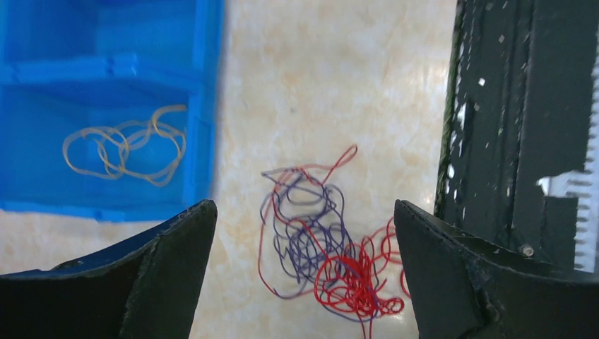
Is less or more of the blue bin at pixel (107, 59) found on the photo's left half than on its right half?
More
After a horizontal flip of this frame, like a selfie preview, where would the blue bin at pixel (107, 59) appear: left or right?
Right
